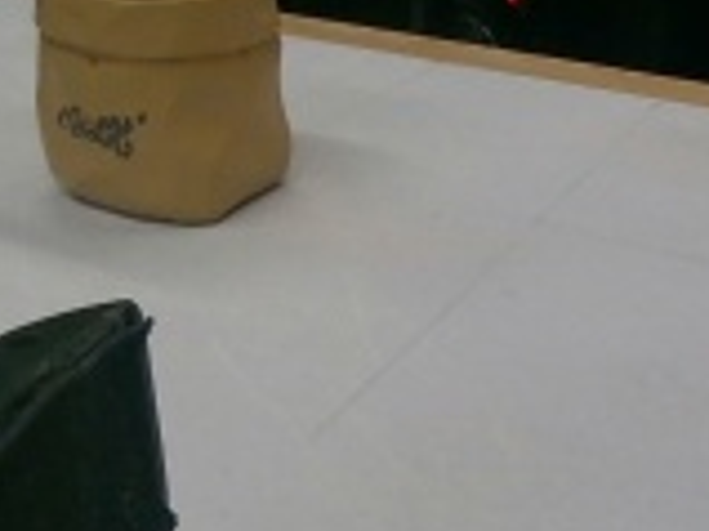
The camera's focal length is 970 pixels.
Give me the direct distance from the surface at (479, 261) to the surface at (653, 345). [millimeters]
71
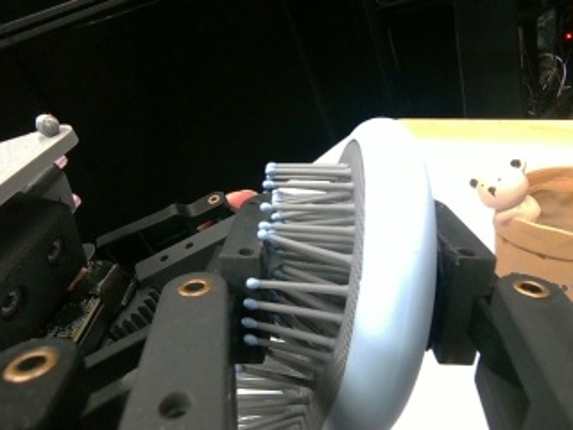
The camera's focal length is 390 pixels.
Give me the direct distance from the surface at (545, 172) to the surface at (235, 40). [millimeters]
1143
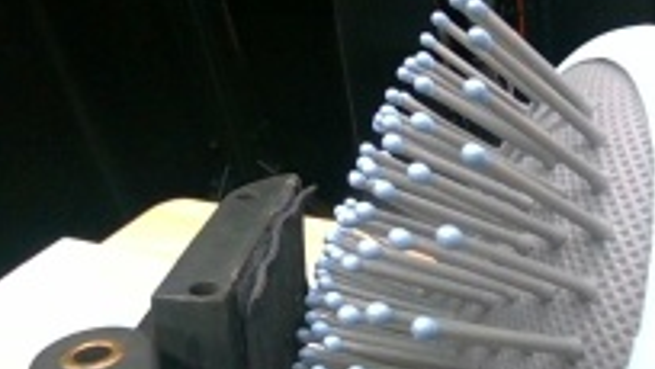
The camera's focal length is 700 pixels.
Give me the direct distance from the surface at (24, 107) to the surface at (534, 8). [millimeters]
1242
